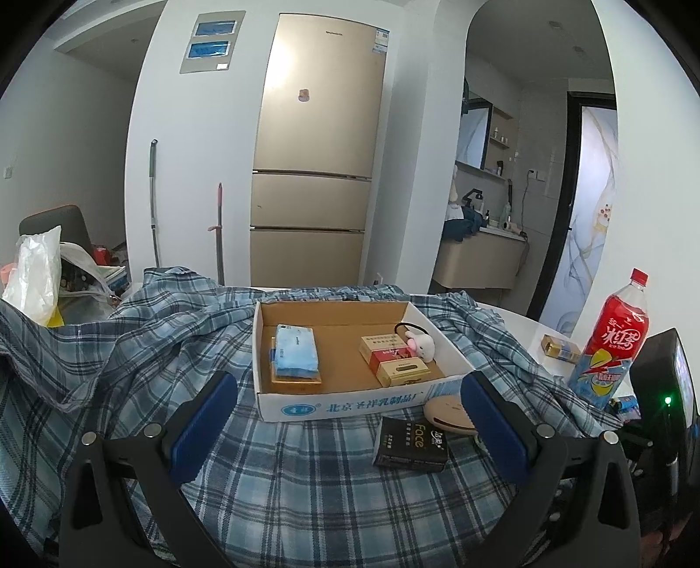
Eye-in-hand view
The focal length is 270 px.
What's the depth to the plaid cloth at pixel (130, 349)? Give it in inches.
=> 9.3 in
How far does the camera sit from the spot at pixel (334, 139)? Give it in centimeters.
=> 100.8 cm
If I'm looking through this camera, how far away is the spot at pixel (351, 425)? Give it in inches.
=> 9.6 in
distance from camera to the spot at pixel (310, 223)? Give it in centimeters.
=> 114.9 cm
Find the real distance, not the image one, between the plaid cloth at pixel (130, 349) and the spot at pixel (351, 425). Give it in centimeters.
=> 27.1 cm
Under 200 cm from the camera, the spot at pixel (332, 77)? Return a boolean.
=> True
